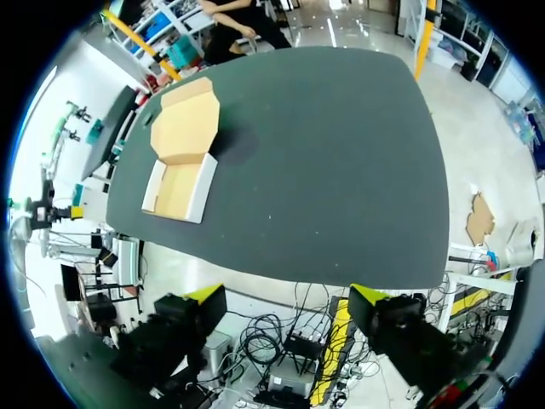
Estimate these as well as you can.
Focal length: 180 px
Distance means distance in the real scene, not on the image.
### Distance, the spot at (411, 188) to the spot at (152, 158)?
Best guess: 706 millimeters.

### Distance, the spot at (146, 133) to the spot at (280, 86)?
Best guess: 570 millimeters.

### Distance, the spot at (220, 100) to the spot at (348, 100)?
Best guess: 351 millimeters.

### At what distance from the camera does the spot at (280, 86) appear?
Around 368 millimeters.

